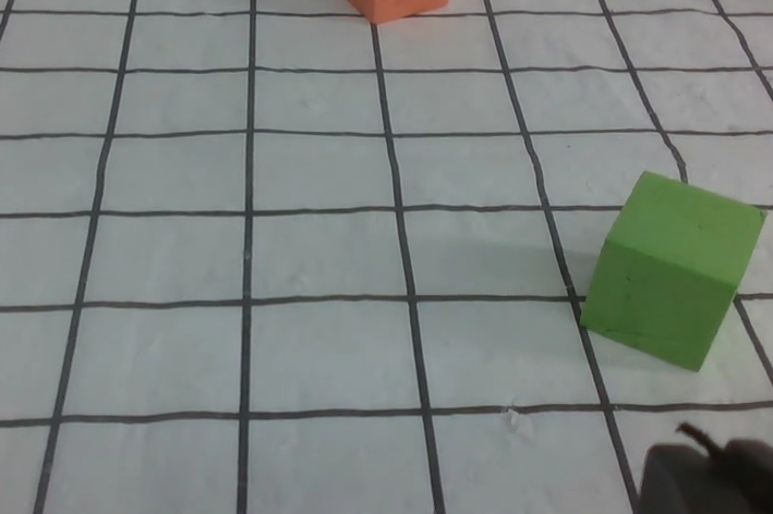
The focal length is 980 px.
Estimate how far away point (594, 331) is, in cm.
28.5
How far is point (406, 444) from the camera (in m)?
0.257
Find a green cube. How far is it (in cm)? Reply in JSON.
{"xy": [684, 233], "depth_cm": 26.6}
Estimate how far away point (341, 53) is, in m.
0.384
